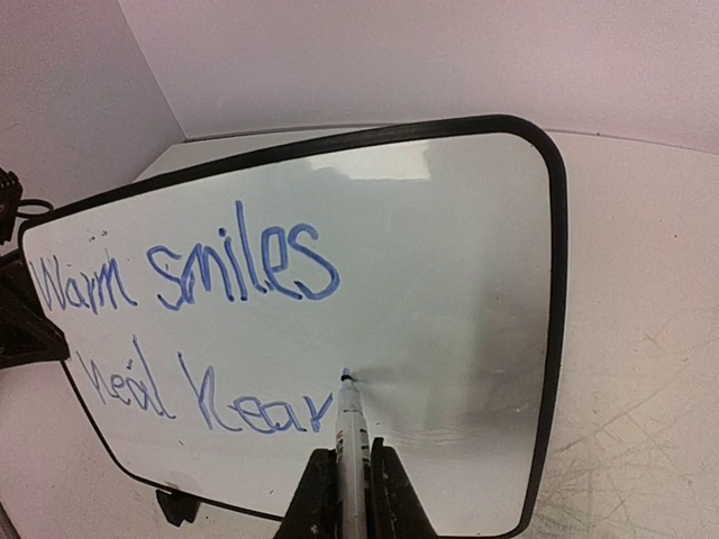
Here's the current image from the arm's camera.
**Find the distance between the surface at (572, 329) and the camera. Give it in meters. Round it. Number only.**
0.27

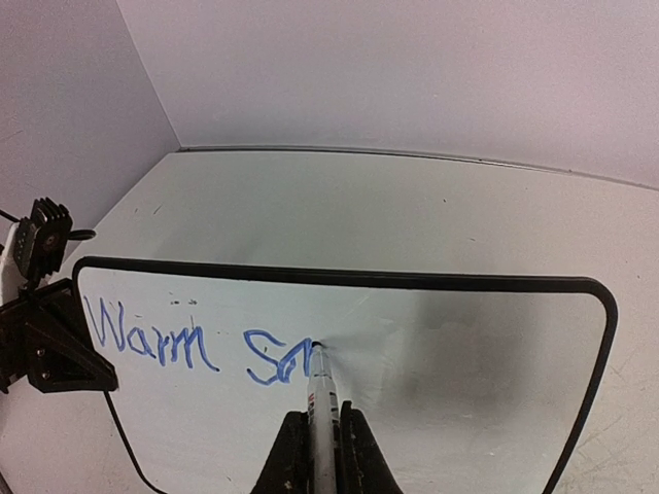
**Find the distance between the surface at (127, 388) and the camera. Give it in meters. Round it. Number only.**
0.20

